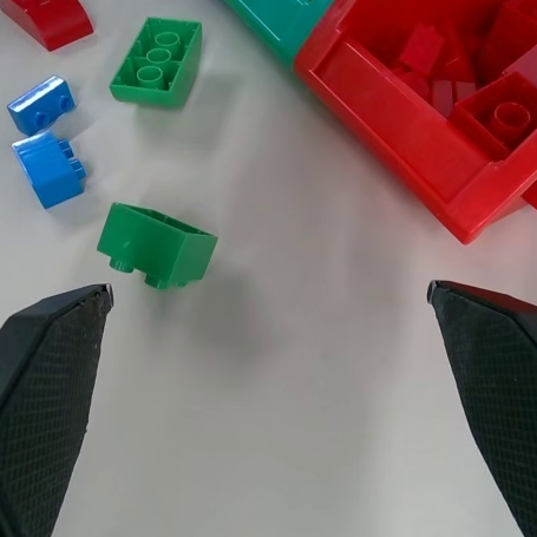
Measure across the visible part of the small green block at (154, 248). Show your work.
Actual size ≈ 4.2 cm
Edge pixels: (103, 228), (206, 269)
Size in the image = √((206 − 103)² + (269 − 228)²) = 111 px
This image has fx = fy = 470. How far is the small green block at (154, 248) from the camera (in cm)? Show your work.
Distance = focal length × actual size / size in the image = 470 × 4.2 / 111 = 17.8 cm
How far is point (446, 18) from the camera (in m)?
0.227
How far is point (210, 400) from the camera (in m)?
0.167
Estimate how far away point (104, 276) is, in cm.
19.7
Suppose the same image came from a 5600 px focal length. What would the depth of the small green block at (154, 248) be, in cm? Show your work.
Distance = focal length × actual size / size in the image = 5600 × 4.2 / 111 = 211.9 cm
